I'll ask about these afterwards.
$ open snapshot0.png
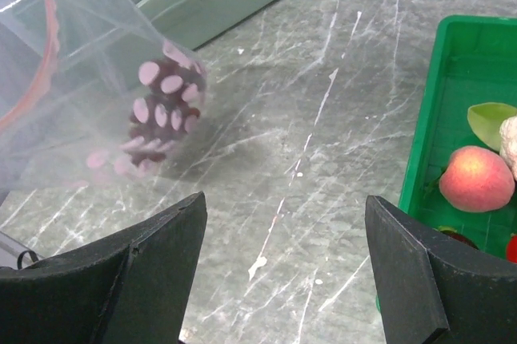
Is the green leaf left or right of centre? Right
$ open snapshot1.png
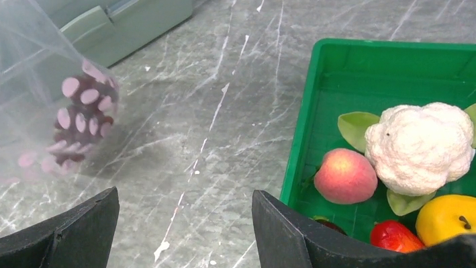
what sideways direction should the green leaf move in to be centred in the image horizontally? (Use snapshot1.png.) Left
